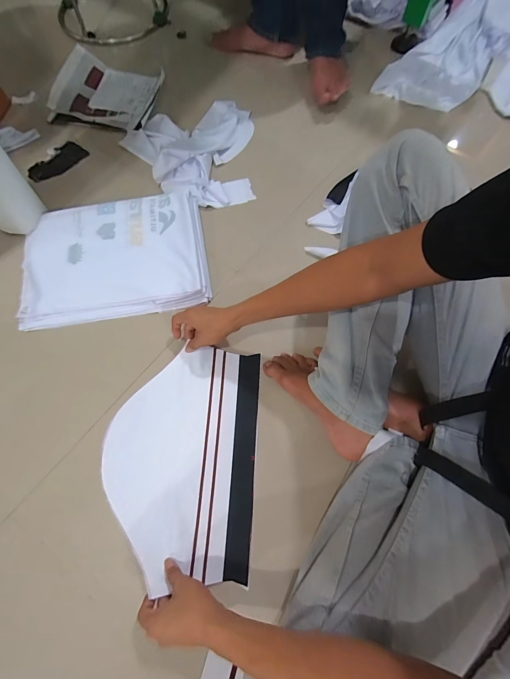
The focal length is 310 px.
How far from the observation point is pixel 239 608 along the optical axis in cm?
47.0

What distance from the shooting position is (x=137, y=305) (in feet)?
2.11

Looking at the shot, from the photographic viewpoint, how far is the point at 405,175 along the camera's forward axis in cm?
40.2

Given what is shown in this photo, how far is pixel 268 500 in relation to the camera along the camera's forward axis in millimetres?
529

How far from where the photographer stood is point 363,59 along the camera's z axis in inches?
38.64

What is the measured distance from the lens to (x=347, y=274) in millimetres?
396

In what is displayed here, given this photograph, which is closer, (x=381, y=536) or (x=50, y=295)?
(x=381, y=536)

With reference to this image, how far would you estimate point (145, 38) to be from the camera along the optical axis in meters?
1.00

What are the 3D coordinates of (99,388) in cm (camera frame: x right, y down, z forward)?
(-43.6, 13.6, 86.2)

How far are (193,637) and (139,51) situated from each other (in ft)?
4.92

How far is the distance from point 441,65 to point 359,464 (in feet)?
3.92

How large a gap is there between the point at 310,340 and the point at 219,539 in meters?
0.39

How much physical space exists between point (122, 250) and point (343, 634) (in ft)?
2.41

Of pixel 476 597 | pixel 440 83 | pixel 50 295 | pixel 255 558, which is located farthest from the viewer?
pixel 440 83

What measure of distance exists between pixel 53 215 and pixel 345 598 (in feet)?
2.94

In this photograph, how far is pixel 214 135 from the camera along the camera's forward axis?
2.570 ft

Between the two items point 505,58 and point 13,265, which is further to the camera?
point 505,58

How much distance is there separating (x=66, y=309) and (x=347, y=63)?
1.08 m

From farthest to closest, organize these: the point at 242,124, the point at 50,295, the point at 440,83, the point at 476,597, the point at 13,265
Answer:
1. the point at 440,83
2. the point at 242,124
3. the point at 13,265
4. the point at 50,295
5. the point at 476,597

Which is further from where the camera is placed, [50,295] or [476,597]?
[50,295]

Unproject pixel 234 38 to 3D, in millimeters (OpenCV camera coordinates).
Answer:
(-62, -897, 915)

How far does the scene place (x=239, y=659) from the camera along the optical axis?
1.128 feet

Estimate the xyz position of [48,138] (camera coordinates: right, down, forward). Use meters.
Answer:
(-0.558, -0.544, 0.832)
